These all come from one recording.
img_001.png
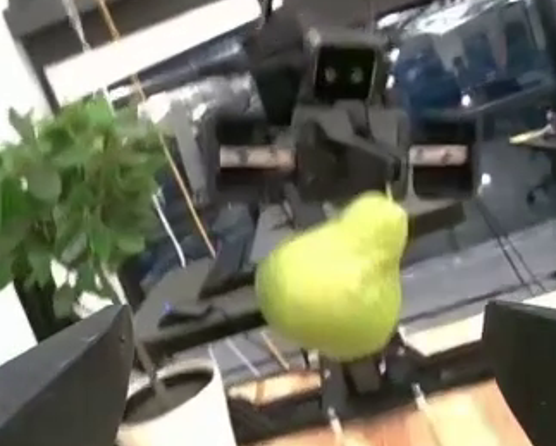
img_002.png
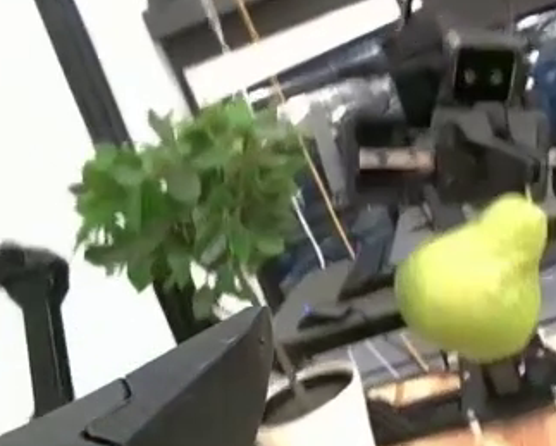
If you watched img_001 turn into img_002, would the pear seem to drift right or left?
right
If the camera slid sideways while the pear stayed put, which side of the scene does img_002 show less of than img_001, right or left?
right
